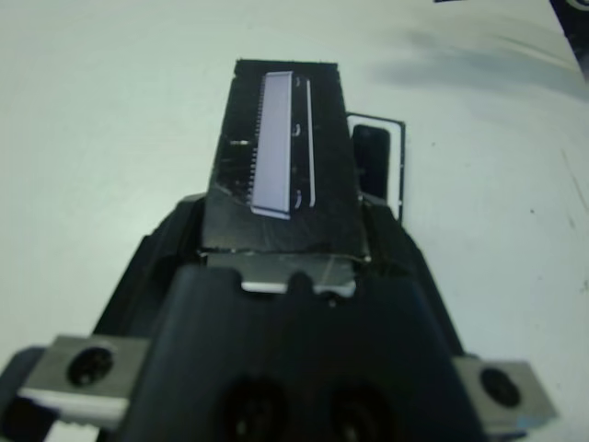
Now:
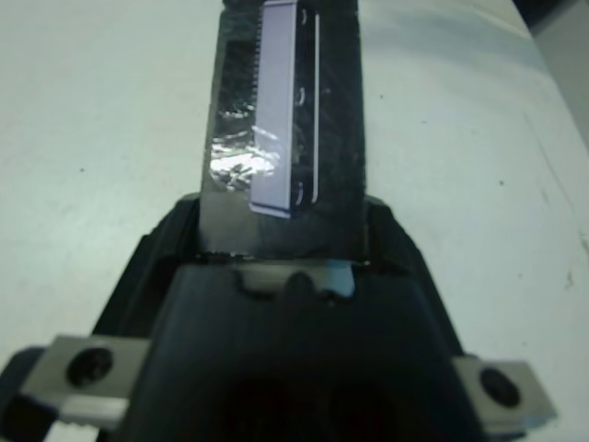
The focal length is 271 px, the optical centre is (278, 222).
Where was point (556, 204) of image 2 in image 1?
[585, 229]
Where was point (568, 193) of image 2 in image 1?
out of view
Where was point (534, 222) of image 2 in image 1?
[559, 241]
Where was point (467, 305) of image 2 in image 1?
[489, 292]
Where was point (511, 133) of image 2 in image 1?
[550, 171]
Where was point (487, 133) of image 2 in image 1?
[526, 172]
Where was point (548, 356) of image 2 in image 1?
[556, 335]
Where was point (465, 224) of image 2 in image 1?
[495, 239]
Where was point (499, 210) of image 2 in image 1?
[527, 230]
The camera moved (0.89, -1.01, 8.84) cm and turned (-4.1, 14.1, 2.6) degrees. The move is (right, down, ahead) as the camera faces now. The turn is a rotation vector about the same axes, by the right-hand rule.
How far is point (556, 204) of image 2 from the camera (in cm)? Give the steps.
Match in image 1: (585, 229)
Lens distortion: too large to triangulate
Estimated depth ~ 16.2 cm
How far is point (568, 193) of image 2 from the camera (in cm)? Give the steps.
Match in image 1: out of view, so can't triangulate
Estimated depth ~ 17.0 cm
